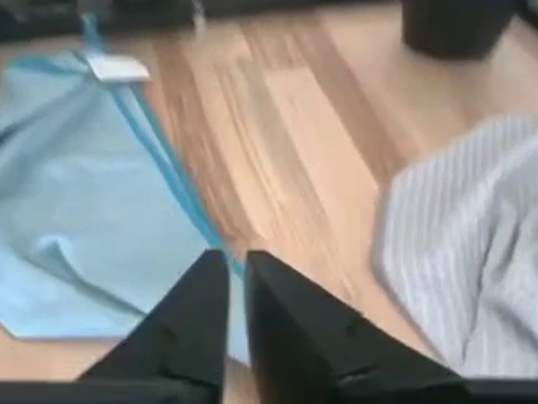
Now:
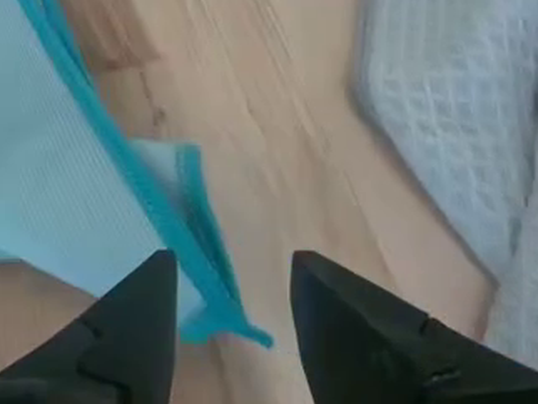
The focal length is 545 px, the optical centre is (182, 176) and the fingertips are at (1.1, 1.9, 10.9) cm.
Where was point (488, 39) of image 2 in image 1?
[449, 244]
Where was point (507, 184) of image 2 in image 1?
[460, 322]
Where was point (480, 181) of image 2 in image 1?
[444, 319]
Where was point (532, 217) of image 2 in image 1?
[473, 340]
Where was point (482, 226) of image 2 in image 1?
[447, 343]
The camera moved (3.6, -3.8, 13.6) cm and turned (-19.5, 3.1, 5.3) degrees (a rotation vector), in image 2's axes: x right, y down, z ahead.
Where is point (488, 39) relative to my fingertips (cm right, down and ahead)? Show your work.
In image 1: (449, 244)
Lens distortion: small
With the camera's turn undone = (449, 244) rotated by (19.5, -3.1, -5.3) degrees = (415, 33)
Shift in x = 415 - 488 = -73 px
Pixels from centre = 415 - 182 = 233 px
Depth = (focal length × move right - pixels from centre × move ahead) / shift = (545 × 3.6 - 233 × 13.6) / (-73) = (1962 - 3168.8) / (-73) = -1206.8 / (-73) = 16.5 cm
Right of the camera = (x - centre x) × depth / focal length = (488 - 182) × 16.5 / 545 = 9.3 cm
Down from the camera = (y - centre y) × depth / focal length = (39 - 176) × 16.5 / 545 = -4.1 cm
Offset = (right, down, depth) - fingertips = (9.3, -4.1, 16.5) - (1.1, 1.9, 10.9) = (8.2, -6.0, 5.6) cm
Would the fingertips close on that exact spot? no
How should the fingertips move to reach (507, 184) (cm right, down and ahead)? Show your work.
In image 1: (460, 322)
Lens distortion: small
With the camera's turn undone = (460, 322) rotated by (19.5, -3.1, -5.3) degrees = (421, 108)
Shift in x = 421 - 507 = -86 px
Pixels from centre = 421 - 182 = 239 px
Depth = (focal length × move right - pixels from centre × move ahead) / shift = (545 × 3.6 - 239 × 13.6) / (-86) = (1962 - 3250.4) / (-86) = -1288.4 / (-86) = 15.0 cm
Right of the camera = (x - centre x) × depth / focal length = (507 - 182) × 15.0 / 545 = 8.9 cm
Down from the camera = (y - centre y) × depth / focal length = (184 - 176) × 15.0 / 545 = 0.2 cm
Offset = (right, down, depth) - fingertips = (8.9, 0.2, 15.0) - (1.1, 1.9, 10.9) = (7.8, -1.7, 4.1) cm
Would the fingertips close on that exact spot? no
